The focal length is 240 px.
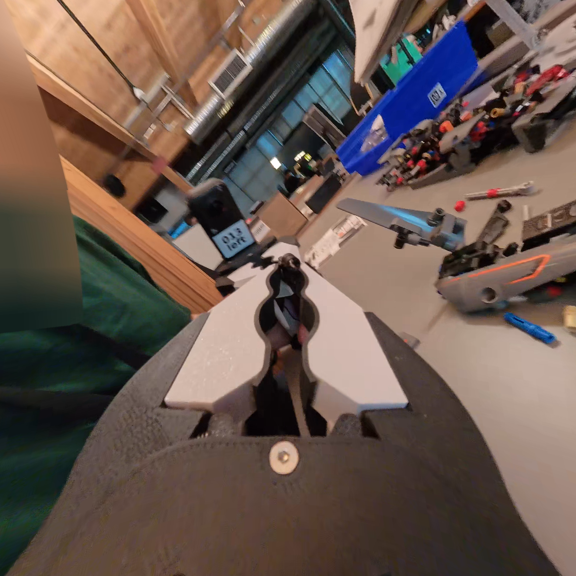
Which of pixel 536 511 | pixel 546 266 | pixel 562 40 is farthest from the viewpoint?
pixel 562 40

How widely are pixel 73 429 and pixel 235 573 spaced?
0.209m

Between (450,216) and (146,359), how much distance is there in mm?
299

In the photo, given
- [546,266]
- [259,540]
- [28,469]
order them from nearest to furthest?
[259,540] < [546,266] < [28,469]

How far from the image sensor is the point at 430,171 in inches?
13.71

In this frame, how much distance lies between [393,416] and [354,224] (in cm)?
45.0

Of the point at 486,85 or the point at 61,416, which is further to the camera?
the point at 486,85

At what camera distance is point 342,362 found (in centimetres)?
7.4

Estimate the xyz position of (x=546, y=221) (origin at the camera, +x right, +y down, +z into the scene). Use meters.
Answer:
(0.133, -0.034, 0.126)

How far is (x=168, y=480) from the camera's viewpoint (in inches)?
1.81

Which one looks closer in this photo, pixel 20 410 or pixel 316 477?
pixel 316 477

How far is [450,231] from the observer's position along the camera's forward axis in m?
0.178

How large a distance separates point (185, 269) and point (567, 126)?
0.774 meters

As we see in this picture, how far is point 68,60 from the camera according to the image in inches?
103.50

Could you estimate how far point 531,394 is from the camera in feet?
0.367

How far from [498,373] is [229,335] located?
0.457ft

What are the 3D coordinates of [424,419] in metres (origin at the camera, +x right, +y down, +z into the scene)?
(0.034, 0.032, 0.060)

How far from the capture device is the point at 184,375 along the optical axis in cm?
7.0

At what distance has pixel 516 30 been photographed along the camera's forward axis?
0.328m

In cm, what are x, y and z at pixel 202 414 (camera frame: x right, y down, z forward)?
(-2.1, 3.1, 6.1)

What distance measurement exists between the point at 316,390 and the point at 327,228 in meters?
0.570

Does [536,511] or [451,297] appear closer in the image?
[536,511]

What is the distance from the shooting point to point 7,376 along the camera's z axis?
170 mm
